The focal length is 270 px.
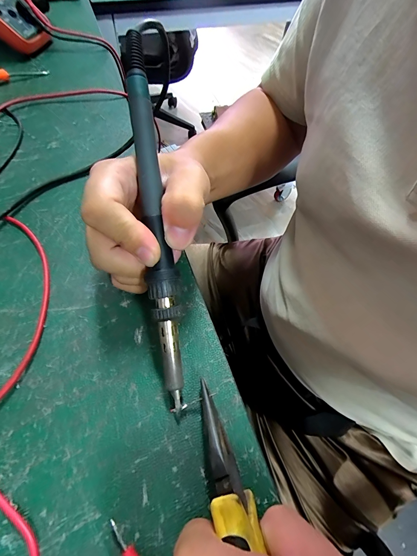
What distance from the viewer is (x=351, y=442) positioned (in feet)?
1.07

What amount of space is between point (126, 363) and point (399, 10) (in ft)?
0.94

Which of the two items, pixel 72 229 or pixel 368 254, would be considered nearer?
pixel 368 254

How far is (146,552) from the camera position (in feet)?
0.48

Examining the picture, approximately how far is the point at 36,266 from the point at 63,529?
0.18 m

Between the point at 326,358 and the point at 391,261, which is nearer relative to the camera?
the point at 391,261

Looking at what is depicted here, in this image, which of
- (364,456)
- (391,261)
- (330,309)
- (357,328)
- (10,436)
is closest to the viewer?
(10,436)

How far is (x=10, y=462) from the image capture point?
16.3 centimetres

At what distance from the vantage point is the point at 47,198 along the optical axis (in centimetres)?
26.6

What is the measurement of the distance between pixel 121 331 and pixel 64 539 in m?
0.12

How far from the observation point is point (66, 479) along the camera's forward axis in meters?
0.16

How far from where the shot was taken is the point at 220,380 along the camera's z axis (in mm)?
190

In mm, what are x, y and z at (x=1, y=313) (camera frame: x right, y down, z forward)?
(-156, 27, 207)

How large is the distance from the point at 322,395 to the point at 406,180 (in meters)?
0.23

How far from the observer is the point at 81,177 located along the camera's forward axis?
280 mm

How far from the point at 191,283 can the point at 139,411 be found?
100 millimetres

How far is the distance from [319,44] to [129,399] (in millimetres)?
306

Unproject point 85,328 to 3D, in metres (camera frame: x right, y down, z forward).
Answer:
(-0.092, 0.038, 0.204)

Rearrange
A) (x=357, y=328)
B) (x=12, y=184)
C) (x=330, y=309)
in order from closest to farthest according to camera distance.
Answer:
(x=357, y=328) < (x=330, y=309) < (x=12, y=184)

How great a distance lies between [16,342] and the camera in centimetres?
19.8

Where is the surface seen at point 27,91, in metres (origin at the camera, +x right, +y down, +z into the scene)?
(-0.250, -0.257, 0.378)

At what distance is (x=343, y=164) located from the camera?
0.20m

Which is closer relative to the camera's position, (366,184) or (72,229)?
(366,184)
